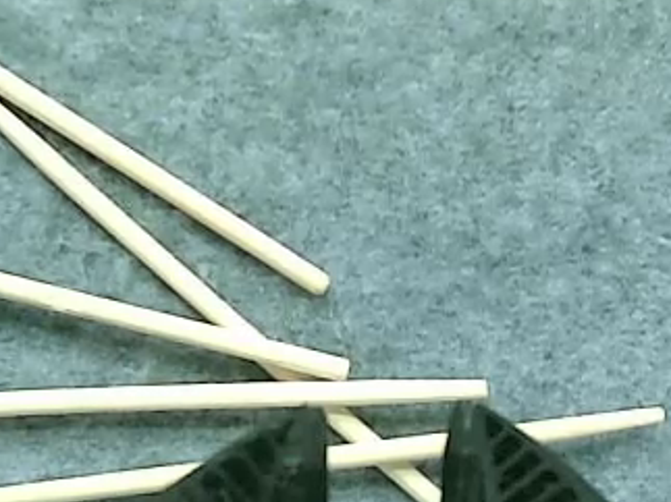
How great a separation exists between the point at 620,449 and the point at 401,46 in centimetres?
11.3

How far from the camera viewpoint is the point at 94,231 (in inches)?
8.83

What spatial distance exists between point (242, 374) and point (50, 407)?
0.142 ft

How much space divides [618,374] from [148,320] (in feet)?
0.374

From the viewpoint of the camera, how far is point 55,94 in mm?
225

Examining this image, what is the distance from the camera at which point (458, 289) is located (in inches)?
8.94

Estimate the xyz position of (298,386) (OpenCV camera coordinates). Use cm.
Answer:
(-0.9, 3.2, 21.7)

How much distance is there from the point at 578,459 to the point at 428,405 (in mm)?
40

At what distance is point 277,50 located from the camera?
227 millimetres

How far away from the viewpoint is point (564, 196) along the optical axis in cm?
22.9

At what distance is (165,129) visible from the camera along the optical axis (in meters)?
0.225

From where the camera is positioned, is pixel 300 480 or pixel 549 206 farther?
pixel 549 206

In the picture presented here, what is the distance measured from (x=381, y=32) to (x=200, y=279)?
74 mm

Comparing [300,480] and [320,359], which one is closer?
[300,480]

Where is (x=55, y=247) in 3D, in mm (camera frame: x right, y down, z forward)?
(-65, -1, 224)

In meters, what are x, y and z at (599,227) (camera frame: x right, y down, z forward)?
(0.065, -0.006, 0.229)

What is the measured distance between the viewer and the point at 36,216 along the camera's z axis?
224 millimetres

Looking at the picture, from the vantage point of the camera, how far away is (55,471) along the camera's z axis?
8.78 inches

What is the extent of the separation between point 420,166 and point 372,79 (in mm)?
24

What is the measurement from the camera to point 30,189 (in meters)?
0.224

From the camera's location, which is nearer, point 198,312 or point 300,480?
point 300,480
